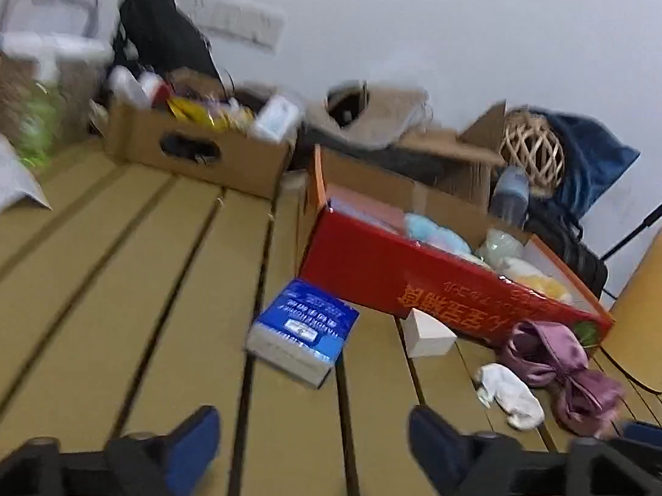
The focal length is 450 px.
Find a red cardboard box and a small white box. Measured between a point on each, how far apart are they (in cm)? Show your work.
Red cardboard box: pixel (449, 284), depth ≈ 36.5 cm
Small white box: pixel (428, 336), depth ≈ 34.0 cm
Difference across the image ≈ 4.8 cm
Depth difference = 36.5 - 34.0 = 2.5 cm
Total distance = sqrt(difference across the image^2 + depth difference^2) = sqrt(4.8^2 + 2.5^2) = 5.4 cm
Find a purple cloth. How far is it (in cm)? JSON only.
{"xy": [565, 375], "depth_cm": 34.2}
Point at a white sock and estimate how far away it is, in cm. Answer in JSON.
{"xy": [510, 396], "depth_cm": 33.0}
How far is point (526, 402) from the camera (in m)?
0.325
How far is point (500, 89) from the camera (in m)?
1.004
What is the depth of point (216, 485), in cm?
19.2
